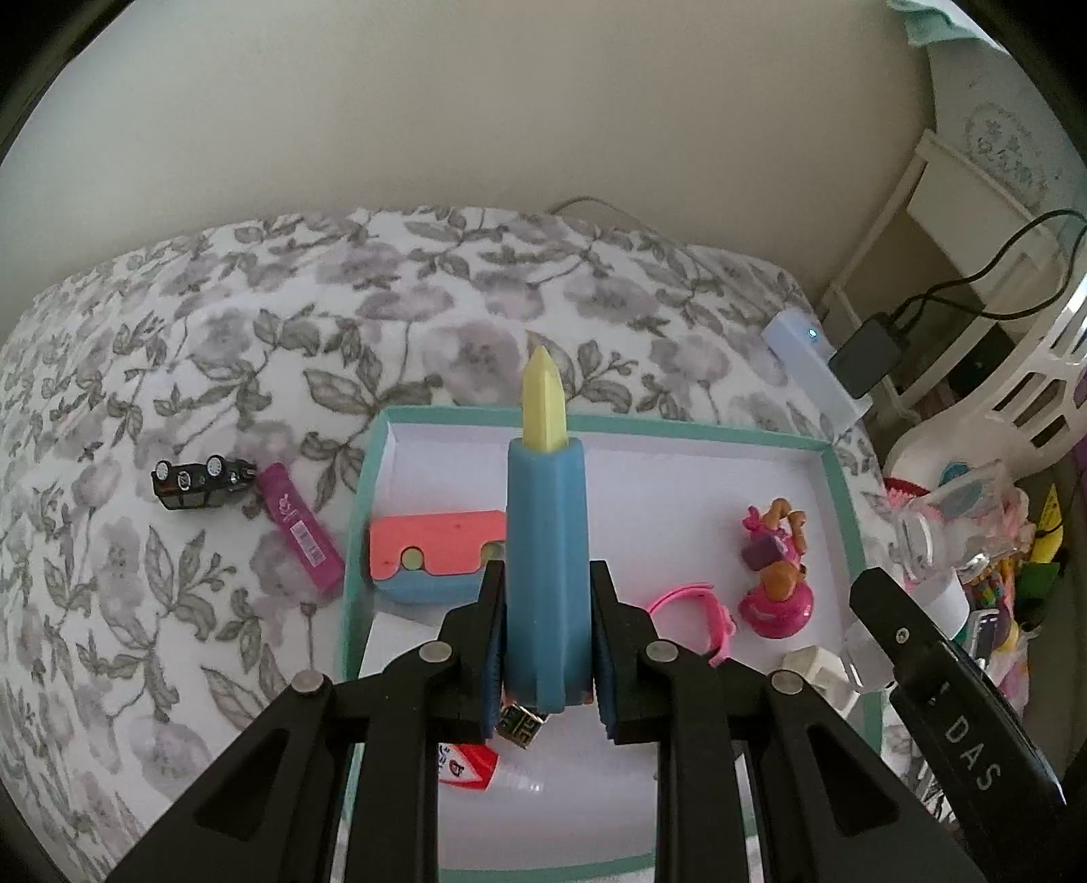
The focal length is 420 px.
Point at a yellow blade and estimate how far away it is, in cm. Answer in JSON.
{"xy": [541, 384], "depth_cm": 10.9}
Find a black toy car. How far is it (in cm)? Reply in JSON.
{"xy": [190, 485], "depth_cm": 16.8}
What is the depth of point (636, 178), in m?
0.347
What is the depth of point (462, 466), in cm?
22.4
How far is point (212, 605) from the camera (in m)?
0.168
